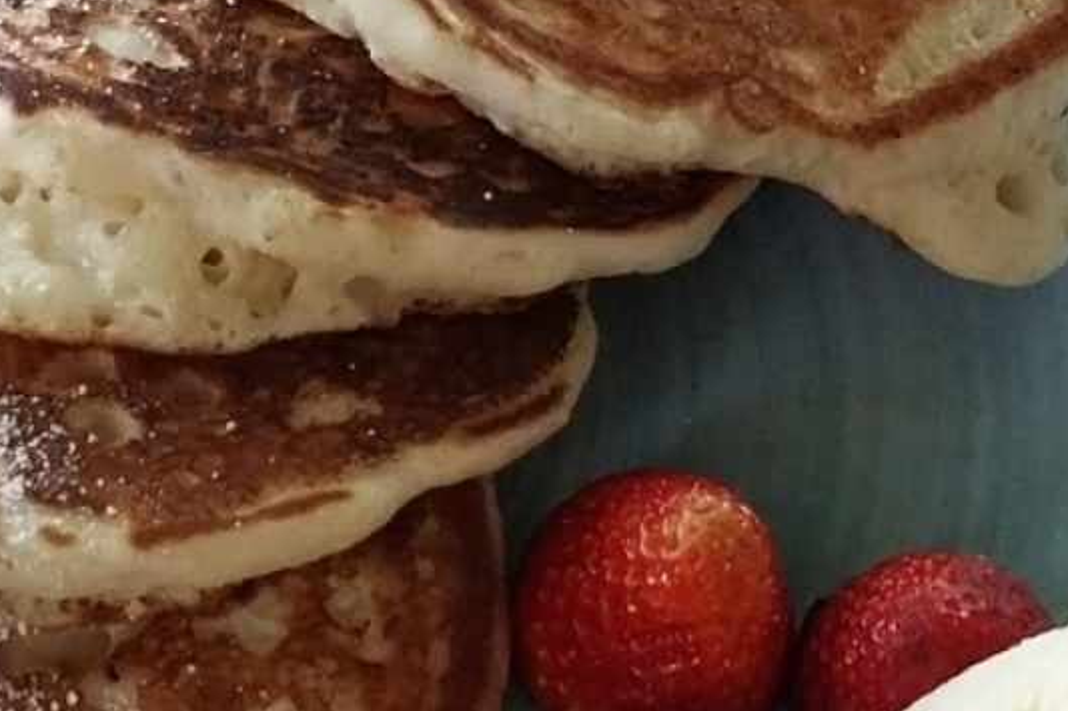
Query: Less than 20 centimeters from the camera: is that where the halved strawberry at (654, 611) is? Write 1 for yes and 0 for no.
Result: 0
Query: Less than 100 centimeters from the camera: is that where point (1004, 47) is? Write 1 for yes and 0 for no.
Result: 1
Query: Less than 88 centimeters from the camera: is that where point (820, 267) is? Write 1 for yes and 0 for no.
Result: 1
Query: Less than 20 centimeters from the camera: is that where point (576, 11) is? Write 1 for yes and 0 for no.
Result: 0
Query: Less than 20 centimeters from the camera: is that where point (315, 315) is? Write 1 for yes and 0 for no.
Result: 0
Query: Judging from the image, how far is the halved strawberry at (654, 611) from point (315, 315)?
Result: about 4.8 centimeters
